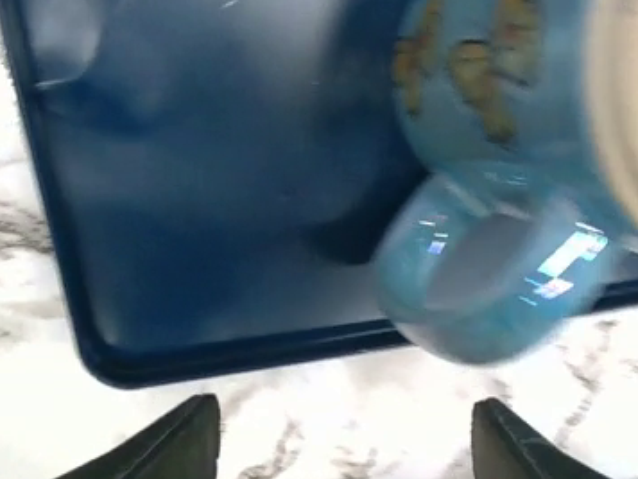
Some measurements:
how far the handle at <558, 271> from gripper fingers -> About 5.3 cm
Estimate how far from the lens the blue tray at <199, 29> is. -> About 19.7 cm
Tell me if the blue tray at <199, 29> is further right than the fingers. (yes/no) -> No
